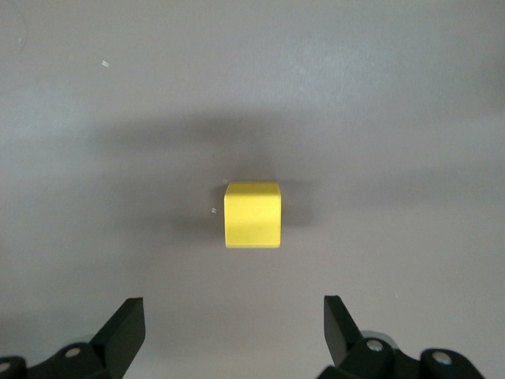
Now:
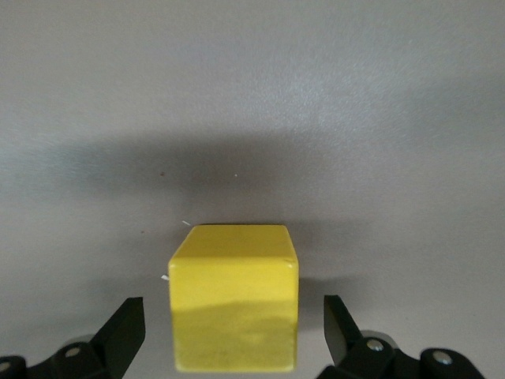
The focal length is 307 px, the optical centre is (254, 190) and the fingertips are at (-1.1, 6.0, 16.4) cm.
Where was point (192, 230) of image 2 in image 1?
[229, 184]
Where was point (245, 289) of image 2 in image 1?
[257, 208]
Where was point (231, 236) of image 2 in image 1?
[250, 186]
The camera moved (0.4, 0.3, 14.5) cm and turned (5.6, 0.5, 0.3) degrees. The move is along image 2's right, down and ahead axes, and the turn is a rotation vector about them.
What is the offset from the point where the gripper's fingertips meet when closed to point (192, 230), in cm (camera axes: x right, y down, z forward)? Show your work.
Match in image 1: (229, 184)
Lens distortion: small
Without the rotation = (229, 184) rotated by (-5.6, -0.5, -0.3) degrees = (226, 214)
Shift in x = 226 - 192 = 34 px
Pixels from centre = 226 - 254 = -28 px
Depth = (focal length · move right - pixels from centre · move ahead) / shift = (307 · 0.4 - (-28) · 14.5) / 34 = (122.8 - (-406)) / 34 = 528.8 / 34 = 15.6 cm
Right of the camera = (x - centre x) · depth / focal length = (192 - 254) · 15.6 / 307 = -3.2 cm
Down from the camera = (y - centre y) · depth / focal length = (230 - 190) · 15.6 / 307 = 2.0 cm
From the fingertips = (right, down, depth) - fingertips = (-3.2, 2.0, 15.6) - (-1.1, 6.0, 16.4) = (-2.1, -4.0, -0.8) cm
Between the fingers? no
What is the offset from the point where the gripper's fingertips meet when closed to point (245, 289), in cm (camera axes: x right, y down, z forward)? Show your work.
Match in image 1: (257, 208)
Lens distortion: small
Without the rotation = (257, 208) rotated by (-5.6, -0.5, -0.3) degrees = (255, 238)
Shift in y = 238 - 289 = -51 px
Pixels from centre = 238 - 190 = 48 px
Depth = (focal length · move down - pixels from centre · move ahead) / shift = (307 · 0.3 - 48 · 14.5) / (-51) = (92.1 - 696) / (-51) = -603.9 / (-51) = 11.8 cm
Right of the camera = (x - centre x) · depth / focal length = (245 - 254) · 11.8 / 307 = -0.3 cm
Down from the camera = (y - centre y) · depth / focal length = (289 - 190) · 11.8 / 307 = 3.8 cm
From the fingertips = (right, down, depth) - fingertips = (-0.3, 3.8, 11.8) - (-1.1, 6.0, 16.4) = (0.8, -2.2, -4.6) cm
Between the fingers? no
